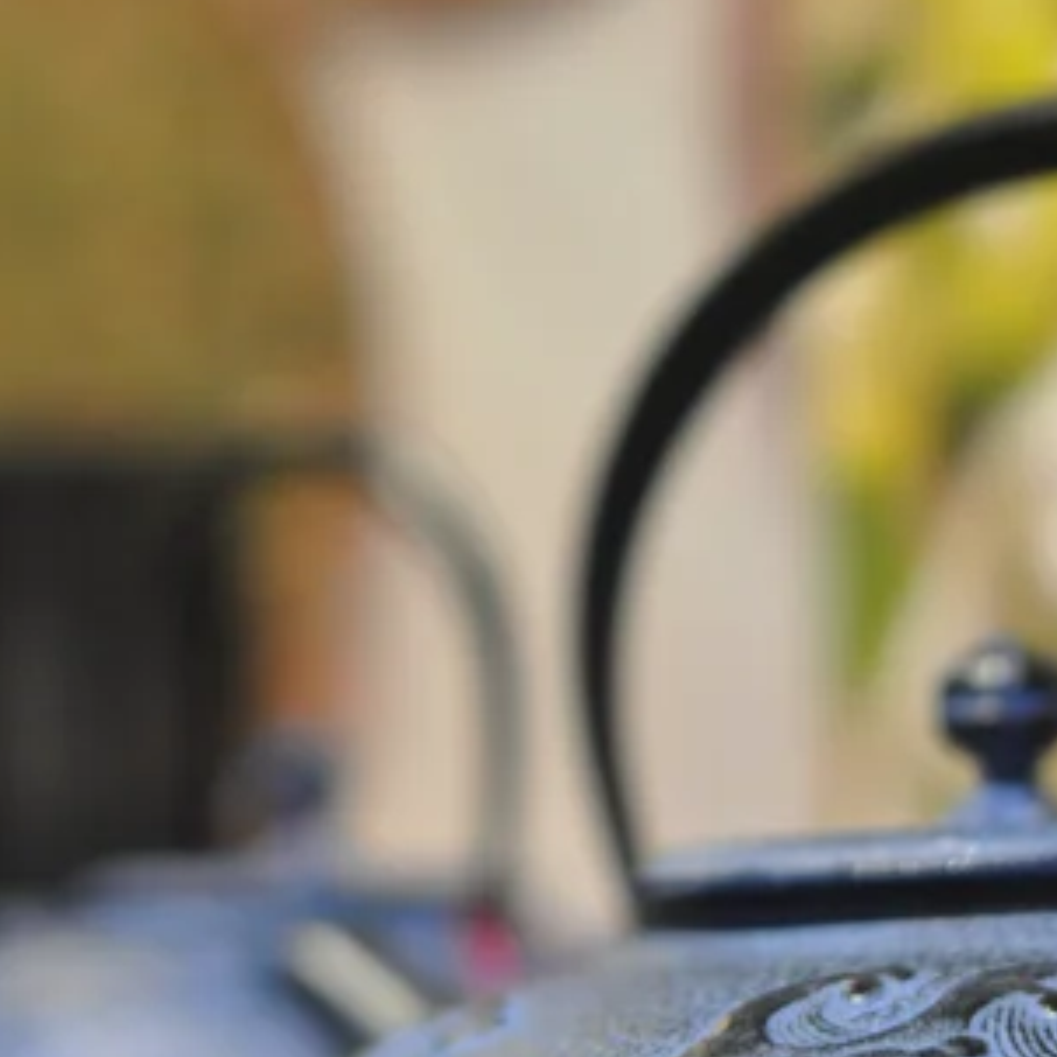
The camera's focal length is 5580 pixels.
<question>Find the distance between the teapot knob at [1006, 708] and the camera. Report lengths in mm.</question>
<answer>Estimated at 659 millimeters.</answer>
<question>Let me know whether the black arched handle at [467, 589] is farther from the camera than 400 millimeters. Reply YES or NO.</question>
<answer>YES.</answer>
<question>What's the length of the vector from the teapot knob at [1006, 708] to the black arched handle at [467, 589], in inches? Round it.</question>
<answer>They're about 13 inches apart.</answer>
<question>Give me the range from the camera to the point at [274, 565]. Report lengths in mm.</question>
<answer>Roughly 1395 millimeters.</answer>
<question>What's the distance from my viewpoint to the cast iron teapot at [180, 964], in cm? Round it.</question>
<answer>I'd say 87 centimeters.</answer>
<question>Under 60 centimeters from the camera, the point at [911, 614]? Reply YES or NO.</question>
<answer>NO.</answer>
